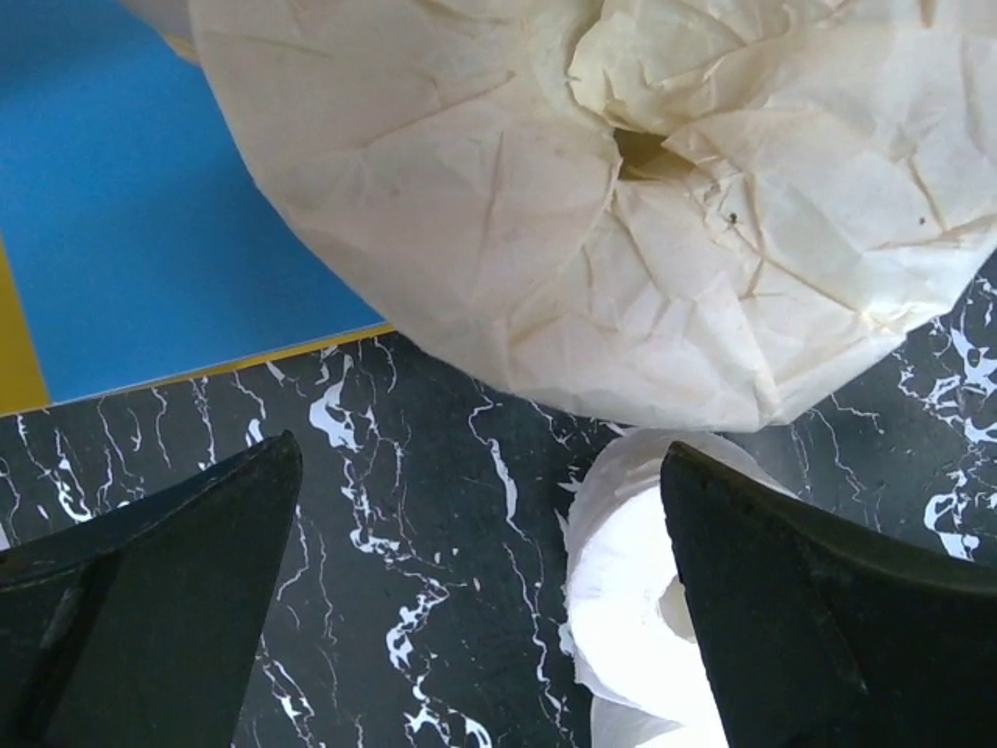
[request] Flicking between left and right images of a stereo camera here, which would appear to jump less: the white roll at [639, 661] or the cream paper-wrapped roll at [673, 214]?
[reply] The white roll.
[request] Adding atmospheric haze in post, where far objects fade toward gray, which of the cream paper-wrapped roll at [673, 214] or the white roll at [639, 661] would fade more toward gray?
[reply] The white roll.
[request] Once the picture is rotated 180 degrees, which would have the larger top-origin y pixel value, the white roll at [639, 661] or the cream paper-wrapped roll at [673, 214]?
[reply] The cream paper-wrapped roll.
